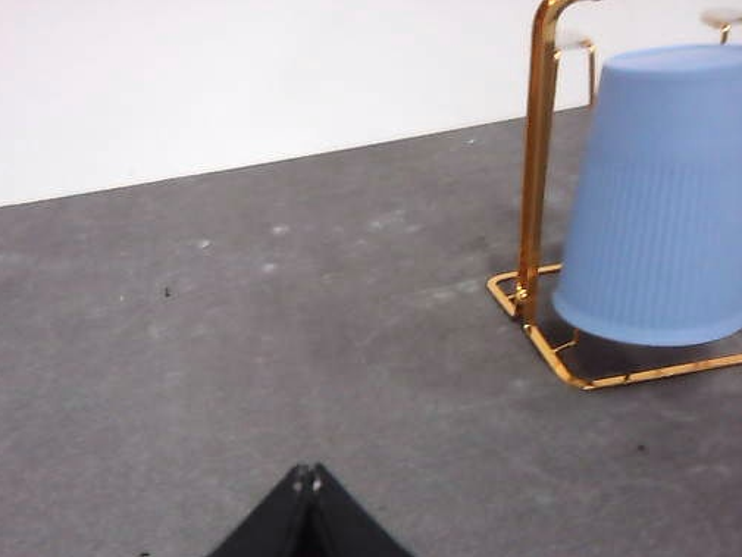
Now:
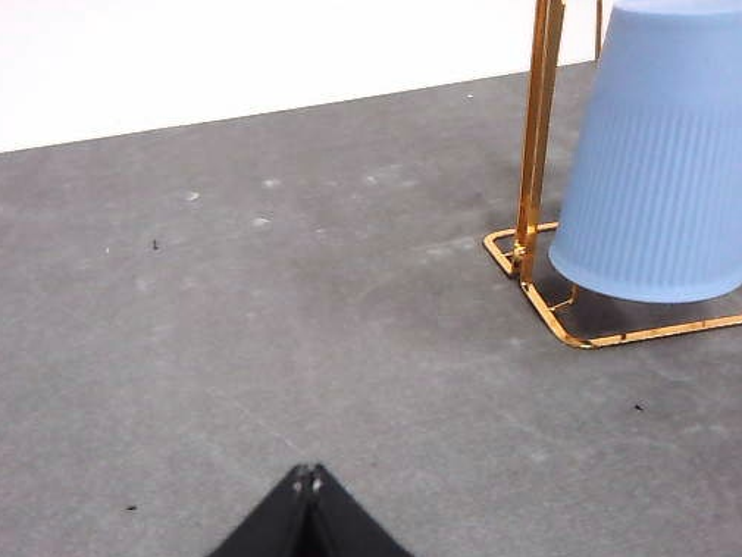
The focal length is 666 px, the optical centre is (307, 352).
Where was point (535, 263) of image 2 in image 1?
[537, 306]
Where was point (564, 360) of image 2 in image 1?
[568, 402]
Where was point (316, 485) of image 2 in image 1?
on the gripper
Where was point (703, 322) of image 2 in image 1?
[705, 362]
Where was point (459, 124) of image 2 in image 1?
[461, 169]
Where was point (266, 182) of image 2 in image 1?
[275, 229]
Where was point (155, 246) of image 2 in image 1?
[167, 293]
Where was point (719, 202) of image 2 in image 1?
[711, 247]
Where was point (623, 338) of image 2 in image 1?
[626, 379]
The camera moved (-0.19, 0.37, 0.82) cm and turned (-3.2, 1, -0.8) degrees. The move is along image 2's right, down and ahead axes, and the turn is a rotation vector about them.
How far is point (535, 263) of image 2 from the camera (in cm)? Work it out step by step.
Same point in image 1: (537, 306)
Lens distortion: small
With the camera's turn undone = (537, 306) rotated by (3.2, -1, 0.8) degrees = (526, 272)
Parallax in x = 526 - 535 = -9 px, too small to triangulate
Depth by eye ≈ 39.5 cm
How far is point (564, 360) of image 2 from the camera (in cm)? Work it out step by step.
Same point in image 1: (568, 402)
Lens distortion: small
With the camera's turn undone = (568, 402) rotated by (3.2, -1, 0.8) degrees = (554, 368)
Parallax in x = 554 - 564 = -10 px
Pixels from centre = 554 - 307 = 247 px
Depth = (focal length * move right - pixels from centre * move ahead) / parallax = (666 * (-0.19) - 247 * 0.82) / (-10) = (-126.54 - 202.54) / (-10) = -329.08 / (-10) = 32.9 cm
